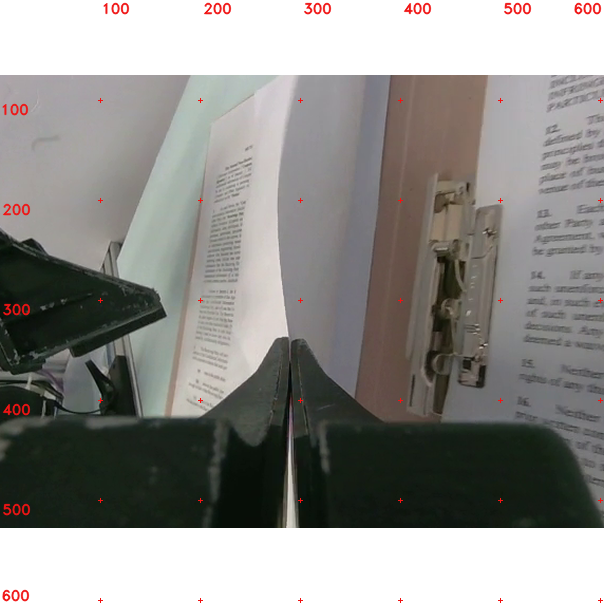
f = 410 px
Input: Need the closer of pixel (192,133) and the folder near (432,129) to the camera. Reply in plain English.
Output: The closer one is the folder near (432,129).
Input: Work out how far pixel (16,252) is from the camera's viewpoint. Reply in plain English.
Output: It's roughly 22.6 centimetres from the lens.
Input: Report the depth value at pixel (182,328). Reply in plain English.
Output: I'd say 37.8 centimetres.
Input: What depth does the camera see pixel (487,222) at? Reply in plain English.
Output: Its depth is about 16.3 centimetres.
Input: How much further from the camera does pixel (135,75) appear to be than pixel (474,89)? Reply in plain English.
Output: 29.3 centimetres.
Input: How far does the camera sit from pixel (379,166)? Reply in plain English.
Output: Roughly 21.7 centimetres from the viewpoint.
